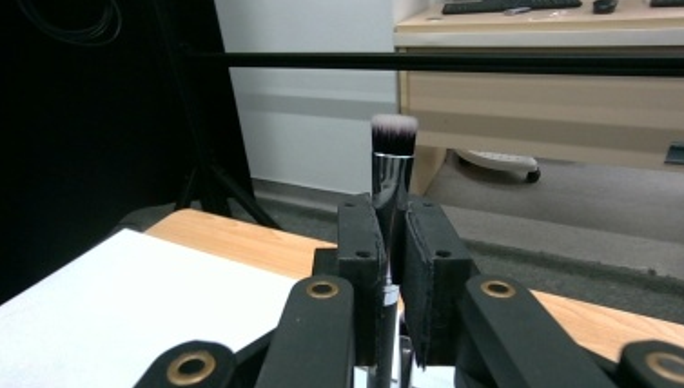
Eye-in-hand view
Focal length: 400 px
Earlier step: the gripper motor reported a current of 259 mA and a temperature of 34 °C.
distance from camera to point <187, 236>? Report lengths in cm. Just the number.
57.6

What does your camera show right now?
A black two-fingered gripper is around an upright brush with a dark handle, above a wooden table with a white sheet on it.

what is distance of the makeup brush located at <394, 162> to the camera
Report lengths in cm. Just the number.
9.9

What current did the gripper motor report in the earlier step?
The gripper motor reported a current of 259 mA.

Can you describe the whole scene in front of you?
In the foreground, black gripper fingers are on either side of an upright brush, over a wood-coloured table partly covered by a white sheet. Behind it, a black bar runs across the view, with dark material on the left and a pale wall beyond. A light-coloured desk with a keyboard and a mouse stands in the background on the right, above a grey floor.

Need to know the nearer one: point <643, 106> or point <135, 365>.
point <135, 365>

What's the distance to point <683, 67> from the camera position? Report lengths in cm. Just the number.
74.6

